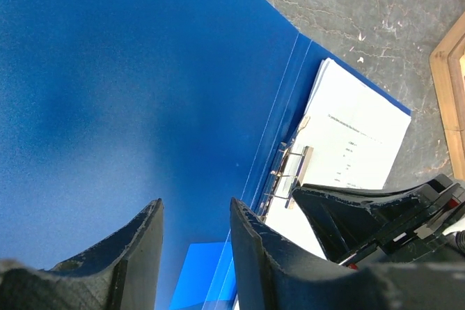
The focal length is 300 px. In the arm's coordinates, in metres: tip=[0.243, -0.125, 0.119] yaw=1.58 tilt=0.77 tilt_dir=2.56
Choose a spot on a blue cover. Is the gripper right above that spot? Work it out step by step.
Blue cover: at (135, 97)
Spot straight below the gripper: (131, 159)
Gap right in the image: about 0.006 m
Gap up in the image: about 0.048 m
Image right, in the arm's axes = (cos(yaw), sin(yaw)) = (cos(1.58), sin(1.58)) = (-0.009, 1.000)
Image up, in the arm's axes = (-sin(yaw), cos(yaw)) = (-1.000, -0.009)
Move = gap right * image right + gap up * image up = 0.006 * (-0.009, 1.000) + 0.048 * (-1.000, -0.009) = (-0.048, 0.006) m
Goal = tip + move = (0.243, -0.125) + (-0.048, 0.006) = (0.195, -0.119) m
Length of the move = sqrt((-0.048)^2 + 0.006^2) = 0.048 m
Lined up (within 0.02 m)? 0.048 >= 0.02, so no
